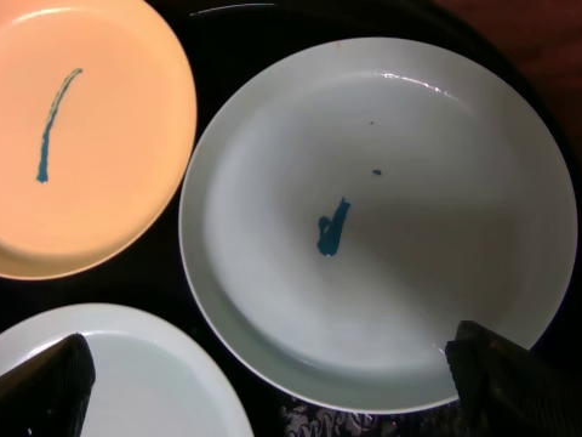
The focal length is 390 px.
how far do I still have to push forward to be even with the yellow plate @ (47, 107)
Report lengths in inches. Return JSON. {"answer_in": 7.1}
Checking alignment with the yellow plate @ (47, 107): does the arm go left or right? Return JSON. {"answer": "left"}
